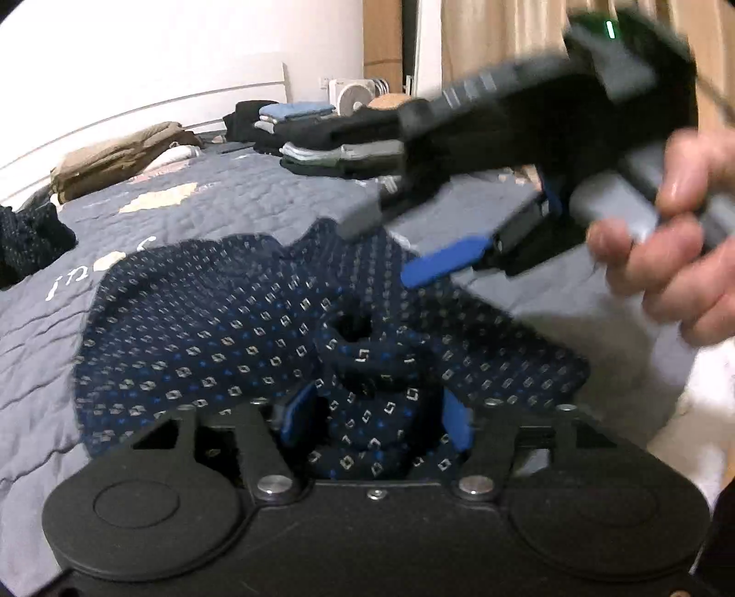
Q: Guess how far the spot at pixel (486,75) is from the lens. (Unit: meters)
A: Somewhere near 0.10 m.
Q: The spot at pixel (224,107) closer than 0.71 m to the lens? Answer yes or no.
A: No.
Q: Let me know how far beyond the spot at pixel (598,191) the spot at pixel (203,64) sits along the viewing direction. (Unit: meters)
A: My estimate is 1.14 m.
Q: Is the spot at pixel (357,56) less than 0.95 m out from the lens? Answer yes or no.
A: No.
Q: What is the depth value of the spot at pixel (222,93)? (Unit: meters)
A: The spot at pixel (222,93) sits about 1.39 m away.
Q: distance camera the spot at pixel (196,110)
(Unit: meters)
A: Approximately 1.34 m.
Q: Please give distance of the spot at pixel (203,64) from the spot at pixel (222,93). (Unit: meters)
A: My estimate is 0.21 m.
